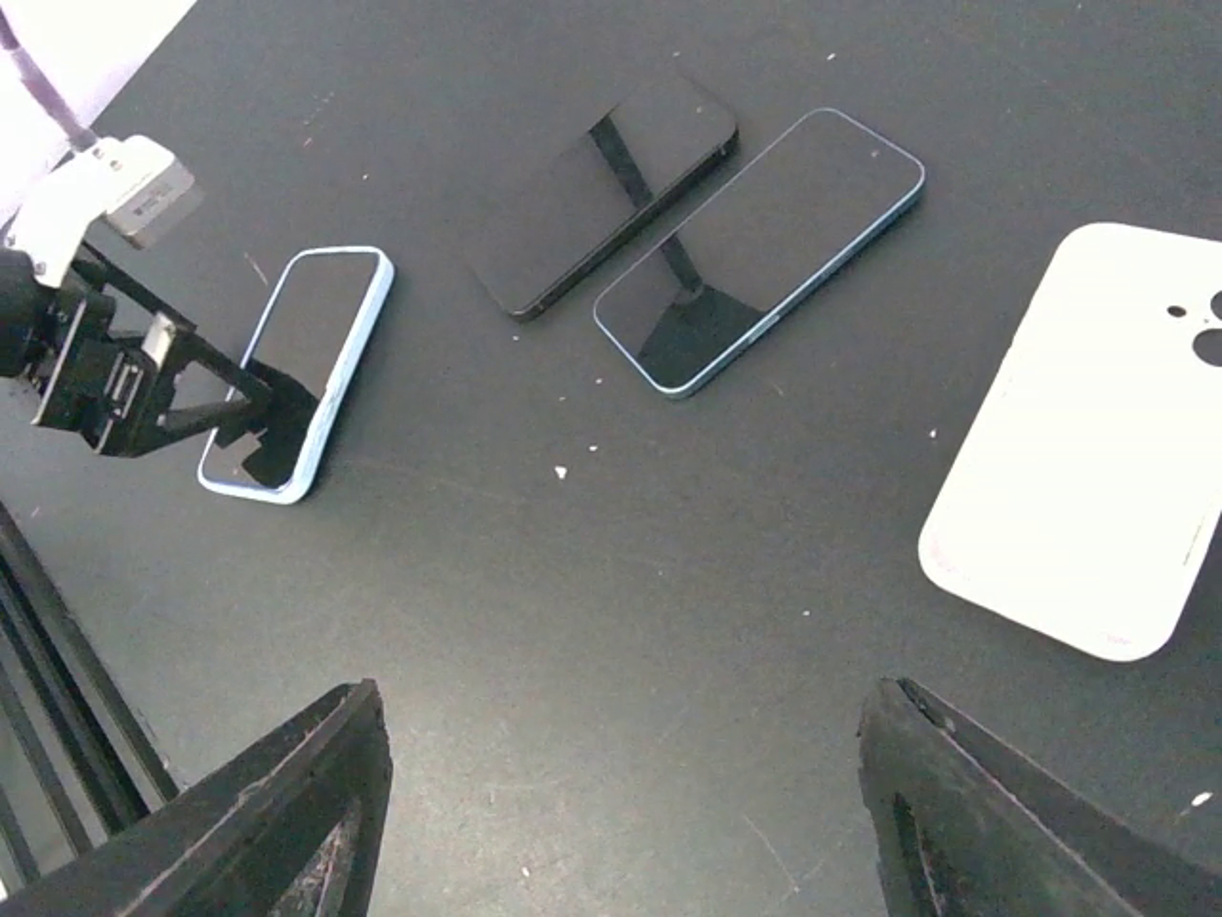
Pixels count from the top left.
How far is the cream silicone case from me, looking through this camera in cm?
Around 25cm.
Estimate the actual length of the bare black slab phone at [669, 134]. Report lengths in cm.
Around 15cm.
